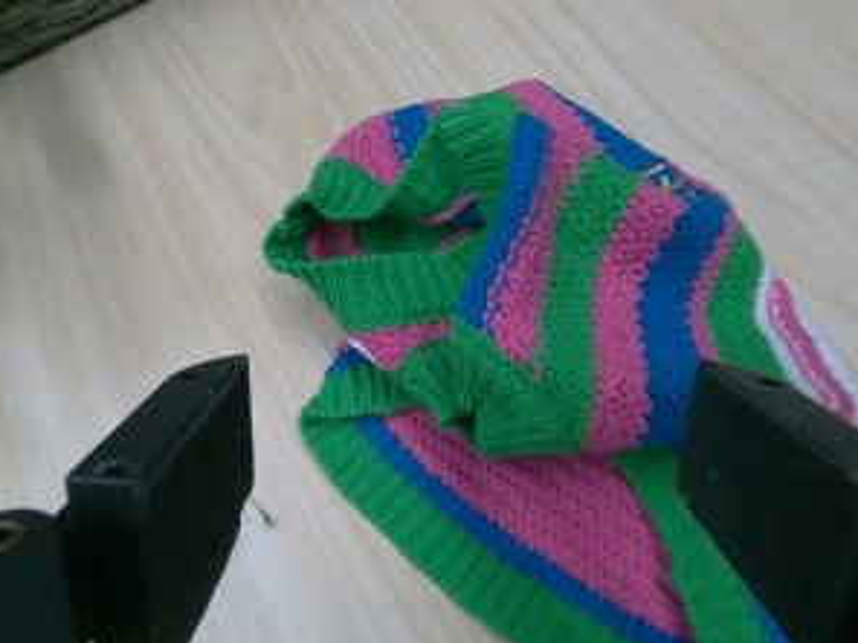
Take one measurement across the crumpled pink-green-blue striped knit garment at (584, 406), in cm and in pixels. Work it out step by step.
Actual size: about 13.1 cm
Endpoints: (446, 591), (732, 211)
Size in the image = sqrt((732 - 446)^2 + (591 - 211)^2) = 476 px
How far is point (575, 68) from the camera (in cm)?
24.6
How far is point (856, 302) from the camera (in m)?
0.19
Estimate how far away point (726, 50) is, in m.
0.24
